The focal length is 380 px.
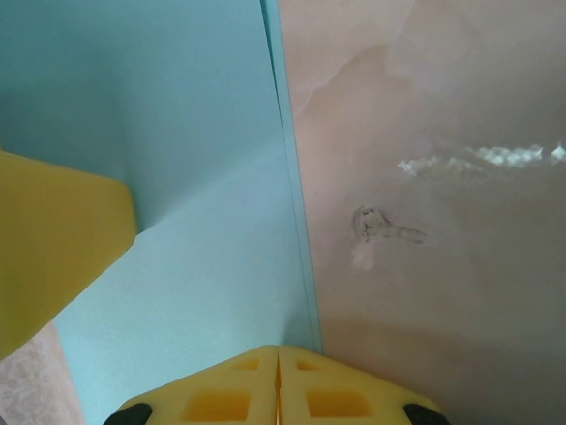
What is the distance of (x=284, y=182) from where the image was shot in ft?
0.269

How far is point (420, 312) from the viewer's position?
0.068m

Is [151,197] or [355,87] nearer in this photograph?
[355,87]

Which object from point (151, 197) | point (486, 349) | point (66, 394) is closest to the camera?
point (486, 349)

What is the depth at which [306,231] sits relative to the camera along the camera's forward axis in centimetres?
8.1

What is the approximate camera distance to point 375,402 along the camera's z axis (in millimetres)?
63

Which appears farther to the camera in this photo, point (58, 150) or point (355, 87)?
point (58, 150)

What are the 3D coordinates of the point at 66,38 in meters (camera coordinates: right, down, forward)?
(-0.063, -0.050, 0.109)

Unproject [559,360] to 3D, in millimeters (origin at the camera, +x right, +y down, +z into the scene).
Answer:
(40, 22, 55)

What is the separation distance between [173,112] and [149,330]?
69 millimetres

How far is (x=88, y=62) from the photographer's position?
108 mm

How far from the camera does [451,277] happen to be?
63 mm

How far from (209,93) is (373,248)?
0.051 meters

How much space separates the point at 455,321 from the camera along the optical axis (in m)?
0.064

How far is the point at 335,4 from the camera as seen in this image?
0.069 meters

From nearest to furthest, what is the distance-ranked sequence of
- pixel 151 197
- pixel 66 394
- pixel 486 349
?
pixel 486 349
pixel 151 197
pixel 66 394

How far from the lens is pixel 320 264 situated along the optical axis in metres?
0.080

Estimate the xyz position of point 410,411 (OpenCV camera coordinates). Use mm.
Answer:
(20, 32, 60)

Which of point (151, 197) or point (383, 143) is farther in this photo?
point (151, 197)

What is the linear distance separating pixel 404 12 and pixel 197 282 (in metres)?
0.078

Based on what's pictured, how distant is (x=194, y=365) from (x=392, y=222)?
74 mm

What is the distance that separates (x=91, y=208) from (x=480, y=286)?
0.258 ft
